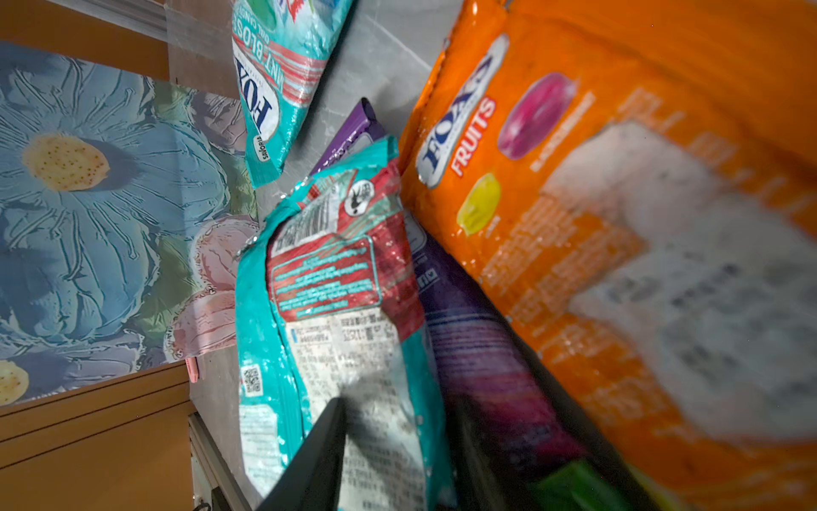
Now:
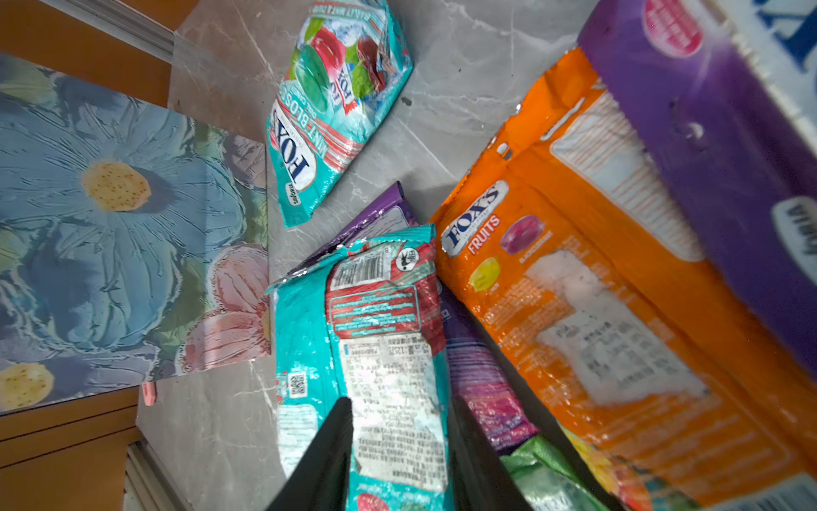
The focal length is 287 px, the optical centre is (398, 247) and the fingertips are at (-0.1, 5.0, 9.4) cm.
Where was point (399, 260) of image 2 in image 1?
[348, 202]
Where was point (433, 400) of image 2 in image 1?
[406, 407]
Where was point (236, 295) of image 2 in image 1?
[225, 273]
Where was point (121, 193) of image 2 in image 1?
[74, 170]
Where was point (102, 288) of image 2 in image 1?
[66, 276]
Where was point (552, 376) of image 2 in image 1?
[603, 374]
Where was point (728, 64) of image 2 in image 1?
out of view
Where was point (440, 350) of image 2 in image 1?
[413, 332]
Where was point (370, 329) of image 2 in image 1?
[317, 307]
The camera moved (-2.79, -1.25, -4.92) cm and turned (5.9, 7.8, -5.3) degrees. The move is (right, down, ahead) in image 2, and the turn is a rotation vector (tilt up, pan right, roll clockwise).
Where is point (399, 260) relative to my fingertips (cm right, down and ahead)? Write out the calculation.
In image 1: (348, 202)
Lens distortion: small
Corrected for the turn = (348, 202) rotated by (-5.9, -7.8, 5.3) degrees = (311, 225)
Disparity in x = 311 - 399 = -88 px
Pixels from centre = 311 - 398 = -87 px
Depth = (focal length × move right - pixels from centre × move ahead) / disparity = (287 × (-2.79) - (-87) × (-4.92)) / (-88) = (-800.73 - 428.04) / (-88) = -1228.77 / (-88) = 14.0 cm
Right of the camera = (x - centre x) × depth / focal length = (399 - 398) × 14.0 / 287 = 0.0 cm
Down from the camera = (y - centre y) × depth / focal length = (260 - 247) × 14.0 / 287 = 0.6 cm
Offset = (right, down, depth) - fingertips = (0.0, 0.6, 14.0) - (-0.1, 5.0, 9.4) = (0.1, -4.4, 4.6) cm
If I closed now, would that point be between the fingertips? no
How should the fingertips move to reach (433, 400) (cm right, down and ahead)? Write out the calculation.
In image 1: (406, 407)
Lens distortion: small
Corrected for the turn = (406, 407) rotated by (-5.9, -7.8, 5.3) degrees = (349, 448)
Disparity in x = 349 - 433 = -84 px
Pixels from centre = 349 - 398 = -49 px
Depth = (focal length × move right - pixels from centre × move ahead) / disparity = (287 × (-2.79) - (-49) × (-4.92)) / (-84) = (-800.73 - 241.08) / (-84) = -1041.81 / (-84) = 12.4 cm
Right of the camera ≈ 1.5 cm
Down from the camera ≈ 6.2 cm
Offset = (right, down, depth) - fingertips = (1.5, 6.2, 12.4) - (-0.1, 5.0, 9.4) = (1.6, 1.2, 3.0) cm
If I closed now, would that point be between the fingertips? no
